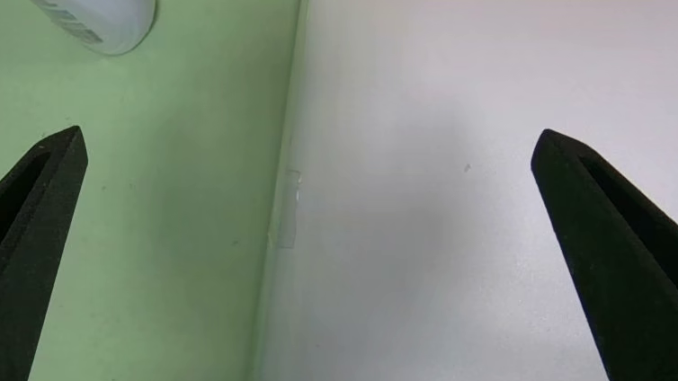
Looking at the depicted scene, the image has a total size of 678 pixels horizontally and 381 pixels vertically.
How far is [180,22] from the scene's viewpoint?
24.9cm

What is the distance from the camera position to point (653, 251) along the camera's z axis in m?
0.093

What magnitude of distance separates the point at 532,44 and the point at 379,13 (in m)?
0.060

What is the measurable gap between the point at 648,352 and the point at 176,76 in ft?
0.677

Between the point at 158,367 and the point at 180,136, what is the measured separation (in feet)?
0.308

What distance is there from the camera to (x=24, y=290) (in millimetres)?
80

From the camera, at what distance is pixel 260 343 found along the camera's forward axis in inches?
8.58

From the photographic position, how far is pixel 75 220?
0.776 ft

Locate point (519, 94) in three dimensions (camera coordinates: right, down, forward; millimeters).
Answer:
(67, -36, 231)

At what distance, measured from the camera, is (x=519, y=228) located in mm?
221

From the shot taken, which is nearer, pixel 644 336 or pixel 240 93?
pixel 644 336

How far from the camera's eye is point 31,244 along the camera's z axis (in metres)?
0.082

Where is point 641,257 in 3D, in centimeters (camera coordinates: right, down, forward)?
(4.2, 0.9, 8.8)

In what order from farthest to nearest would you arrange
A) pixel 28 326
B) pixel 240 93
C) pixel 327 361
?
pixel 240 93
pixel 327 361
pixel 28 326

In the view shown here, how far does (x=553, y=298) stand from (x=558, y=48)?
9.4 centimetres

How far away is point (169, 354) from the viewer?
221 mm

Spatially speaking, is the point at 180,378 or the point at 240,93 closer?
the point at 180,378

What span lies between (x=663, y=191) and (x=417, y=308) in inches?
3.69

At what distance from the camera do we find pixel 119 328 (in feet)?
0.739

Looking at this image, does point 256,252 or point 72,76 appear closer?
point 256,252

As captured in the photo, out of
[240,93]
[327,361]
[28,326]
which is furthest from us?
[240,93]

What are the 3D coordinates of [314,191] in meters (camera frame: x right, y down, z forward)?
(-0.011, 0.000, 0.231)

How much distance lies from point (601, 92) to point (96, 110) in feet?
0.665
